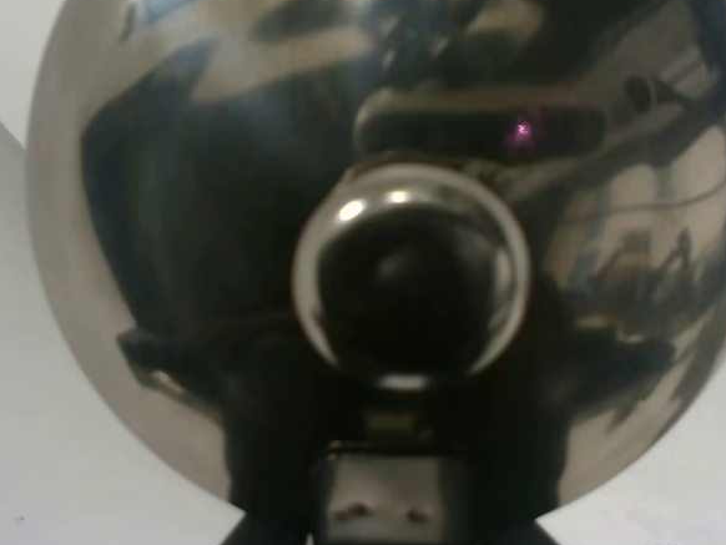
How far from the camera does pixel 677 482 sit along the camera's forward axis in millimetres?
291

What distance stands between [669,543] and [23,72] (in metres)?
0.349

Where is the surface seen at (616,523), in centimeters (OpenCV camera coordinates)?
(11.0, 10.9, 33.4)

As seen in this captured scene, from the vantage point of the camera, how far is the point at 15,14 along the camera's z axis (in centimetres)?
31.6

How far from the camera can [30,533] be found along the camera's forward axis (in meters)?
0.390

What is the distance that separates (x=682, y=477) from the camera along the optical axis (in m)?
0.288

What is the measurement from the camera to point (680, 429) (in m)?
0.270

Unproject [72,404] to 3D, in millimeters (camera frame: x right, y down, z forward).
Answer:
(-155, 71, 408)

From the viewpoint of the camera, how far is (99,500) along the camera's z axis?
16.23 inches

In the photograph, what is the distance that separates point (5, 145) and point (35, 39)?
9.7cm

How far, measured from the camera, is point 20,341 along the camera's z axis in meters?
0.395

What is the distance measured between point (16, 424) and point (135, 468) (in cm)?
6.8

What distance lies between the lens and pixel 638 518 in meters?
0.322

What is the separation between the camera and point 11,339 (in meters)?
0.393

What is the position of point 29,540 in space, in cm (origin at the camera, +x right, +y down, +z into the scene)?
(-17.0, 13.7, 38.9)
